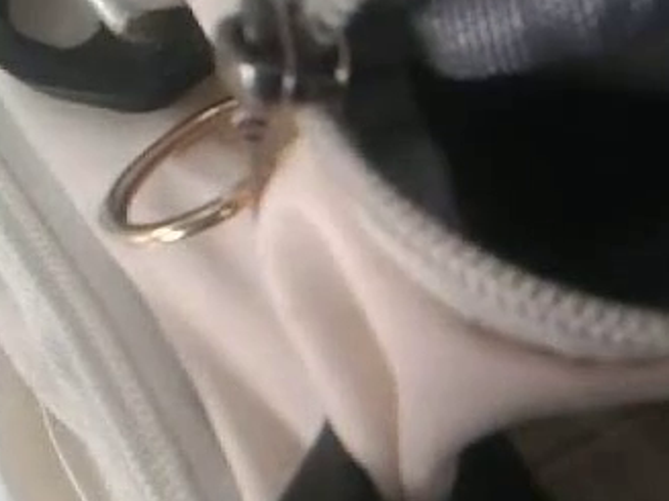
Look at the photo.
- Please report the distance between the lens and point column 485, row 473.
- 9.7cm.
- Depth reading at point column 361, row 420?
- Depth: 10.2cm.
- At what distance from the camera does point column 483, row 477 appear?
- Looks like 9.6cm.
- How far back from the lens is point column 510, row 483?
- 9.5cm or so.
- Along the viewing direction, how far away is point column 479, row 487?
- Its depth is about 9.5cm.
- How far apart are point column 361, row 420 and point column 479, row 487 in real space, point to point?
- Just about 1.4cm.
